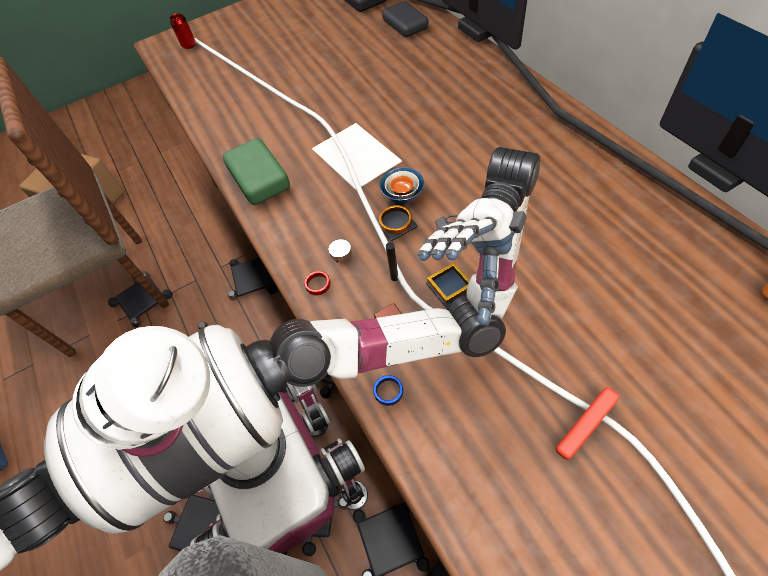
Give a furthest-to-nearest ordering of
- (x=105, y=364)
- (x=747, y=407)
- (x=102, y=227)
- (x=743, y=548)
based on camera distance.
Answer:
(x=102, y=227)
(x=747, y=407)
(x=743, y=548)
(x=105, y=364)

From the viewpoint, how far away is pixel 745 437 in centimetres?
100.7

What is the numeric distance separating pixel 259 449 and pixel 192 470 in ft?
0.358

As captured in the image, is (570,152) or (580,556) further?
(570,152)

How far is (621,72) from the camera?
233.0 cm

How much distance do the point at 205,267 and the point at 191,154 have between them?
2.813 ft

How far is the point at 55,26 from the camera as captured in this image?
292.4cm

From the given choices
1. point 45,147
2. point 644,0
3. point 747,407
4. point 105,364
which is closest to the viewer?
point 105,364

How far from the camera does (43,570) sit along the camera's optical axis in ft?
5.665

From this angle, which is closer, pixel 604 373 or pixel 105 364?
pixel 105 364

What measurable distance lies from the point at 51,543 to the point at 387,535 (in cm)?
121.9

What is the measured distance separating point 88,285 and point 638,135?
110.18 inches

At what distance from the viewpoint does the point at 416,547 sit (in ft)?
5.339

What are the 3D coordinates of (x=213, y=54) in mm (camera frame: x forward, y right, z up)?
(1978, -686, 939)

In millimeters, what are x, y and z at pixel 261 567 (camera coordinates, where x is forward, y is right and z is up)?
(534, -133, -303)

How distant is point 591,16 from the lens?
232.0 cm

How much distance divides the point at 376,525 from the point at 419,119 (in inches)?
54.28

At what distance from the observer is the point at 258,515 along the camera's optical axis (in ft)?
4.030

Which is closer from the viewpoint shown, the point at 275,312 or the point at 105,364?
the point at 105,364

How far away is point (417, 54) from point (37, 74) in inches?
102.68

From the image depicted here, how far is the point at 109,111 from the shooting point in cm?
316.6

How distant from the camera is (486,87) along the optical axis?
66.76 inches

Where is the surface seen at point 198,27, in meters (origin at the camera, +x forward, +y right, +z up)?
(2.104, -0.794, 1.114)
